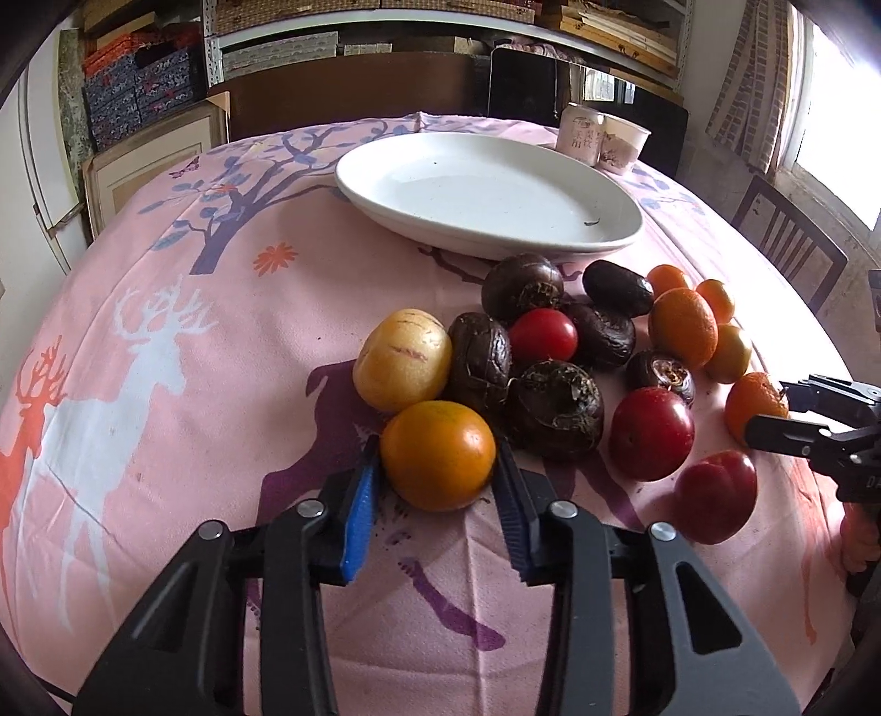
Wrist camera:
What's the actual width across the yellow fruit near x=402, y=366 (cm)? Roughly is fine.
3 cm.
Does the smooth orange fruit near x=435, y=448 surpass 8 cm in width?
No.
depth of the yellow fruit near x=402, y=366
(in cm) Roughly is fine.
11 cm.
